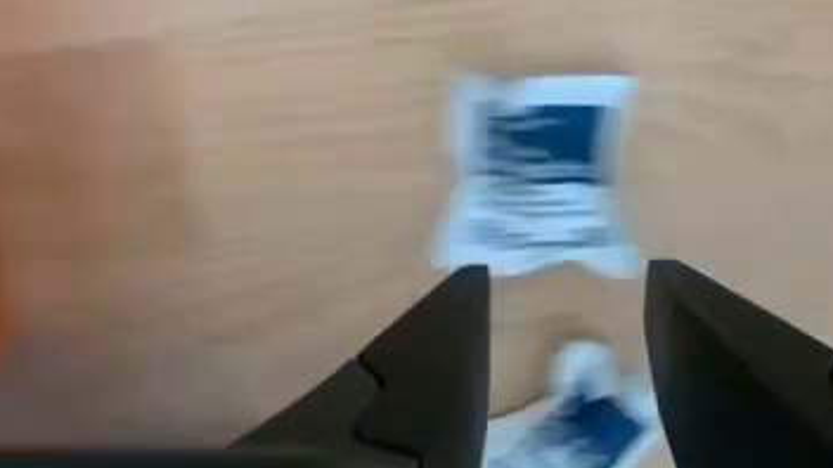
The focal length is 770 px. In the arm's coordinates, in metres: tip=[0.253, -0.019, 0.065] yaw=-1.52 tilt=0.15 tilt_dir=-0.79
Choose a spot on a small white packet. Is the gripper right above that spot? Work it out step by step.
Small white packet: at (531, 128)
Spot straight below the gripper: (503, 161)
Gap right in the image ≈ 0.007 m
Gap up in the image ≈ 0.008 m
Image right, in the arm's axes = (cos(yaw), sin(yaw)) = (cos(-1.52), sin(-1.52)) = (0.051, -0.999)
Image up, in the arm's axes = (-sin(yaw), cos(yaw)) = (0.999, 0.051)
Move = gap right · image right + gap up · image up = 0.007 · (0.051, -0.999) + 0.008 · (0.999, 0.051) = (0.008, -0.007) m
Goal = tip + move = (0.253, -0.019) + (0.008, -0.007) = (0.261, -0.026) m
Length of the move = √(0.008² + (-0.007)²) = 0.011 m
Lined up (within 0.02 m)? 0.011 < 0.02, so yes
